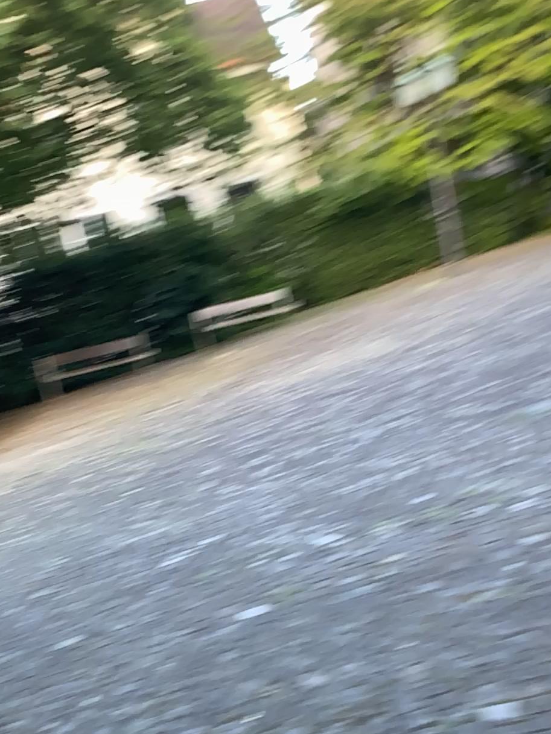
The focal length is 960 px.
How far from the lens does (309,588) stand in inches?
153

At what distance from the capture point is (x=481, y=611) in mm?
3188

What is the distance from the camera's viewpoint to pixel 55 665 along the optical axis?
3821mm

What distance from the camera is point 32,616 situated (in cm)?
458

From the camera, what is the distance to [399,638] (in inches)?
125

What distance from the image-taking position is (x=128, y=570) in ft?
16.0

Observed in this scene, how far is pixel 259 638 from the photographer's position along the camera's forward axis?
3.52 m

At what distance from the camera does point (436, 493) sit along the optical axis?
4.63 m

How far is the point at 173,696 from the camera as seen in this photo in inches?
126
